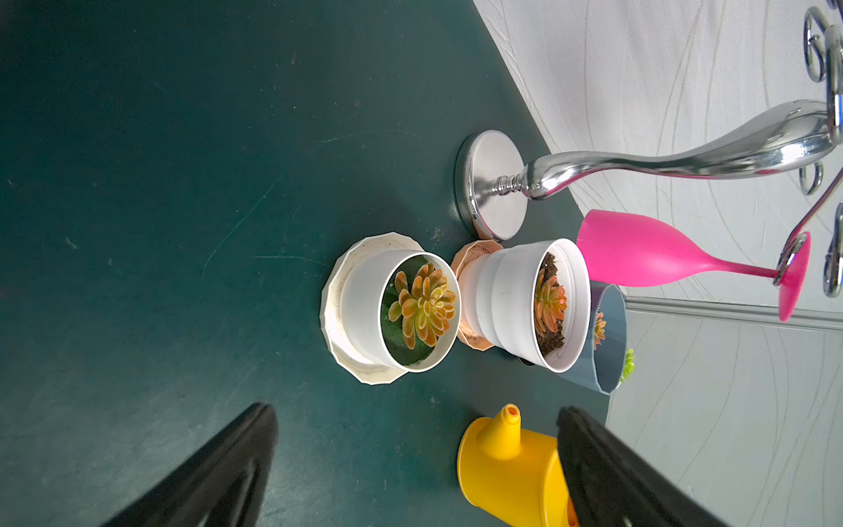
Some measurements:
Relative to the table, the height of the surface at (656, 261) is 7.3in.
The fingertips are 7.2in off the table.
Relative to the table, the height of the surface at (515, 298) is 4.0in.
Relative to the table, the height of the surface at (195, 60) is 0.0in.
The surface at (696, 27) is 8.3in above the table.
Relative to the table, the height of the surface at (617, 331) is 4.5in.
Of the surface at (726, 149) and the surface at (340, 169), the surface at (340, 169) is lower.
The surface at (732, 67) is 9.4in above the table.
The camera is 10.0in above the table.
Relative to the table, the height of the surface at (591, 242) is 5.1in.
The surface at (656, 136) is 5.9in above the table.
